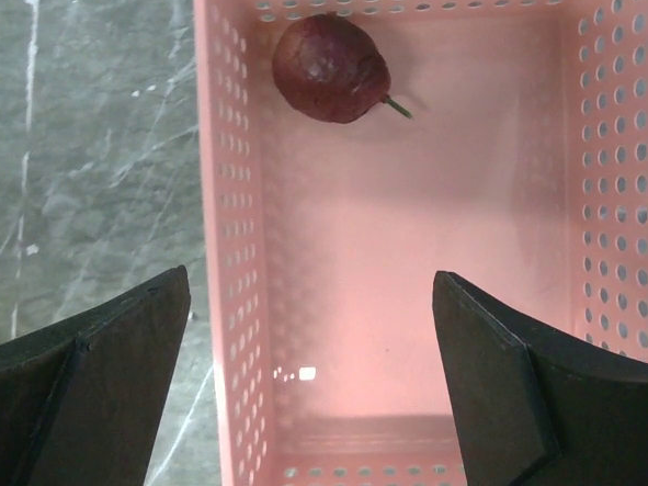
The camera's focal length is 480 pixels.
(1) What's the minimum gripper opening that fits around the reddish-purple fruit, in mm? Roughly is fine. Number only.
Solution: 57
